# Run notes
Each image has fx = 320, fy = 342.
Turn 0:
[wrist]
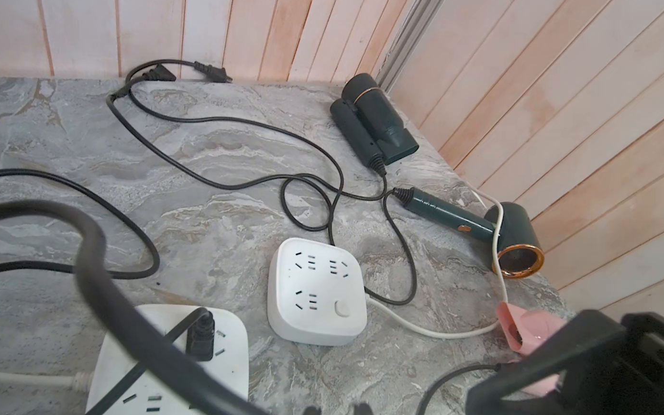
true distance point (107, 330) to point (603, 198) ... 737 mm
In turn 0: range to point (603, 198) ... 570 mm
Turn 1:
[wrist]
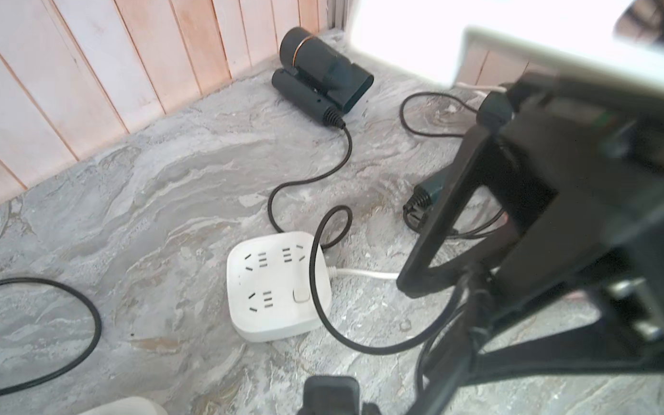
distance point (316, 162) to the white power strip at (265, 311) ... 219 mm
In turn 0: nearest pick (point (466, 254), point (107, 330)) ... point (107, 330)
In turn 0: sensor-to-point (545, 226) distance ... 638 mm
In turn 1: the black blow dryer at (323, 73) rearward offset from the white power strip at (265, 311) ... 208 mm
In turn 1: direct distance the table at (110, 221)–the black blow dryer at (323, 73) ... 336 mm
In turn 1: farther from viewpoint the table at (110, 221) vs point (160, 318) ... the table at (110, 221)
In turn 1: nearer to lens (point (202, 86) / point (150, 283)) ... point (150, 283)
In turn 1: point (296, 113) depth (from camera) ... 510 mm
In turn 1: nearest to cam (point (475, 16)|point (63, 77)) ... point (475, 16)
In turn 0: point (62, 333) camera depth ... 225 mm
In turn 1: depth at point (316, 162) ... 446 mm
